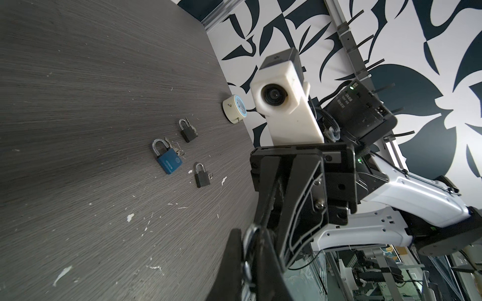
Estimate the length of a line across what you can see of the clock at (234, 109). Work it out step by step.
Real size ~ 8.1 cm
Edge pixels: (228, 98), (240, 120)
Size in the image = sqrt((240 - 228)**2 + (120 - 98)**2) = 25 px
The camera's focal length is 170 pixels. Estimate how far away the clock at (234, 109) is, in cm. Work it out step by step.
Depth = focal length * real size / size in the image = 170 * 8.1 / 25 = 55.1 cm
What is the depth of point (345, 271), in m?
1.090
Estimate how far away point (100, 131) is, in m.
0.243
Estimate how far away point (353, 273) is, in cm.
108.4
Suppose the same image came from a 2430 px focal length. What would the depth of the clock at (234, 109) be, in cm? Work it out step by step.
Depth = focal length * real size / size in the image = 2430 * 8.1 / 25 = 787.3 cm
